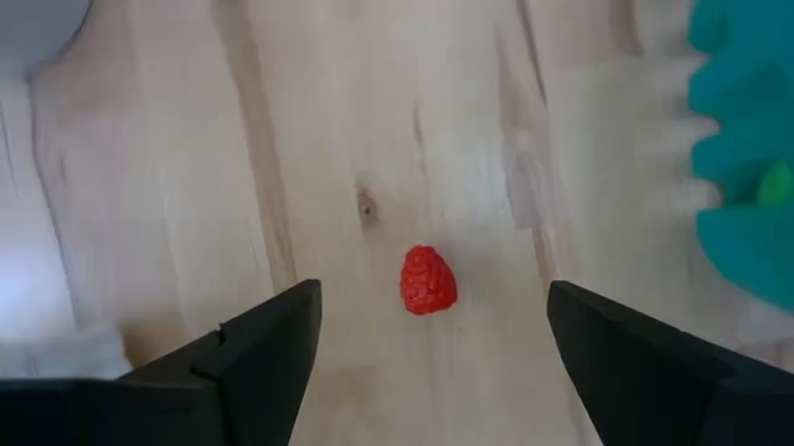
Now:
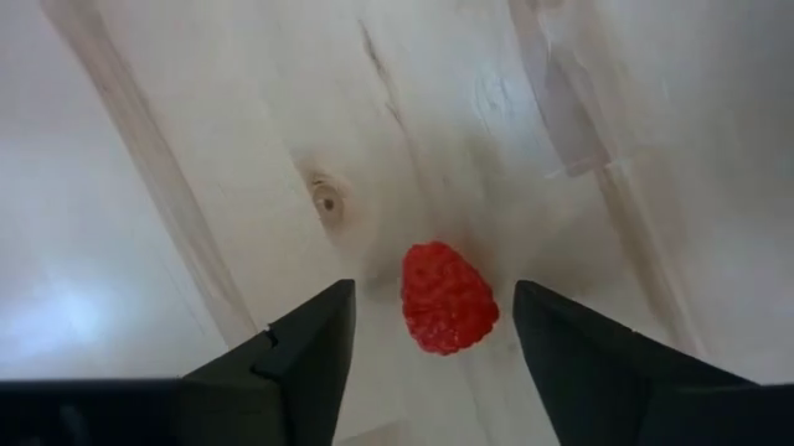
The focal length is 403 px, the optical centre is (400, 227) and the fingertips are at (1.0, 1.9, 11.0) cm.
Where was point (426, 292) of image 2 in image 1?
[415, 275]
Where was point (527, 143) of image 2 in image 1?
[496, 203]
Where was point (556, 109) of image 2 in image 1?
[516, 188]
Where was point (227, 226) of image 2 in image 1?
[299, 209]
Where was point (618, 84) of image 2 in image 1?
[554, 184]
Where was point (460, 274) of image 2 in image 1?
[439, 268]
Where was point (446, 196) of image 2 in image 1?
[440, 222]
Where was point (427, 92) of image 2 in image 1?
[444, 159]
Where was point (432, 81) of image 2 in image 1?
[448, 153]
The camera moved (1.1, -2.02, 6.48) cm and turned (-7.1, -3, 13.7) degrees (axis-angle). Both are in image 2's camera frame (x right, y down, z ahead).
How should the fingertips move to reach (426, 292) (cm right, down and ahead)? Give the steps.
Match in image 1: (415, 275)
Lens distortion: small
Corrected for the turn = (415, 275) rotated by (7.1, 3, -13.7) degrees = (441, 218)
Disparity in y = 218 - 292 = -74 px
Pixels from centre = 218 - 227 = -9 px
Depth = (focal length * move down - pixels from centre * move ahead) / disparity = (403 * (-2.02) - (-9) * 6.48) / (-74) = (-814.06 - (-58.32)) / (-74) = -755.74 / (-74) = 10.2 cm
Right of the camera = (x - centre x) * depth / focal length = (426 - 400) * 10.2 / 403 = 0.7 cm
Down from the camera = (y - centre y) * depth / focal length = (292 - 227) * 10.2 / 403 = 1.6 cm
From the fingertips = (right, down, depth) - fingertips = (0.7, 1.6, 10.2) - (1.0, 1.9, 11.0) = (-0.3, -0.3, -0.8) cm
If I closed now, would that point be between the fingertips? yes
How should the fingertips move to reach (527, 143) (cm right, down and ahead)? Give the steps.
Match in image 1: (496, 203)
Lens distortion: small, but the parallax is too slight for a reliable depth
Depth ≈ 10.5 cm
Right of the camera = (x - centre x) * depth / focal length = (527 - 400) * 10.5 / 403 = 3.3 cm
Down from the camera = (y - centre y) * depth / focal length = (143 - 227) * 10.5 / 403 = -2.2 cm
From the fingertips = (right, down, depth) - fingertips = (3.3, -2.2, 10.5) - (1.0, 1.9, 11.0) = (2.3, -4.1, -0.5) cm
If I closed now, would that point be between the fingertips? no
